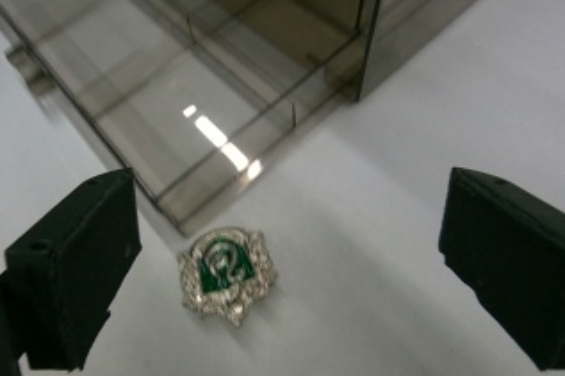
(1) How far should the jaws open to grab the brooch near (227, 275) in cm?
Solution: 3.4
